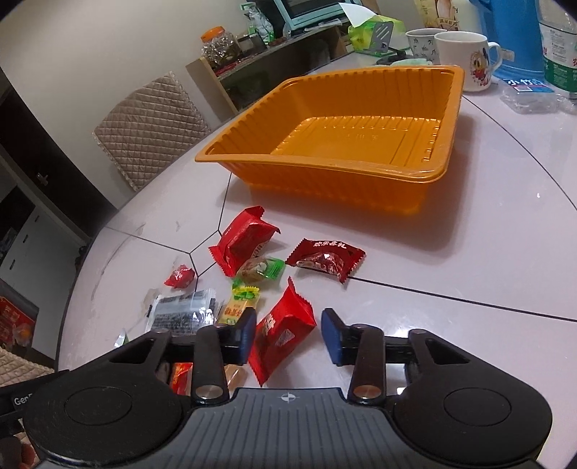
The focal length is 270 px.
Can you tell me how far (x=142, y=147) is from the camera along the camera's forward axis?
0.967m

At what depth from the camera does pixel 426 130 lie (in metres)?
0.262

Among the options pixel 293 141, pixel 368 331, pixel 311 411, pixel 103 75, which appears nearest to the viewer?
pixel 311 411

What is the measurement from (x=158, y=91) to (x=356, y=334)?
3.870ft

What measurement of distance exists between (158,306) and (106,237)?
362mm

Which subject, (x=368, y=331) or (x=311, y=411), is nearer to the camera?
(x=311, y=411)

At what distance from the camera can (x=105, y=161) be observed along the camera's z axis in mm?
1091

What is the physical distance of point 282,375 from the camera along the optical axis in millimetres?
176

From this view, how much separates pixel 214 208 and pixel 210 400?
312mm

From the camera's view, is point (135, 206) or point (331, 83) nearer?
point (331, 83)

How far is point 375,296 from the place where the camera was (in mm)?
184

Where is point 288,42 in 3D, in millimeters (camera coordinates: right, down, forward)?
(0, -829, 842)

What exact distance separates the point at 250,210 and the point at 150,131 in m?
1.001

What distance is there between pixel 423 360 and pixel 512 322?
0.123 metres

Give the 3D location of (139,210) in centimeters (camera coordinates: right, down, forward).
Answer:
(-29.6, -7.7, 46.9)

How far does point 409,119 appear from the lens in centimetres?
28.7

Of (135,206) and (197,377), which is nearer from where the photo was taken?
(197,377)

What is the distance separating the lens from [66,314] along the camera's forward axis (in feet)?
1.269

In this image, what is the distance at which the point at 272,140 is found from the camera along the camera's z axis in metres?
0.359

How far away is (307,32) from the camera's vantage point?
2.789 feet

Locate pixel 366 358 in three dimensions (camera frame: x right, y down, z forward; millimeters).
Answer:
(23, 32, 72)

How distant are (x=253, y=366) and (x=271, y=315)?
0.037m

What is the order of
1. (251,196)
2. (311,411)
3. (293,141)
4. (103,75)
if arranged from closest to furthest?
(311,411) < (251,196) < (293,141) < (103,75)
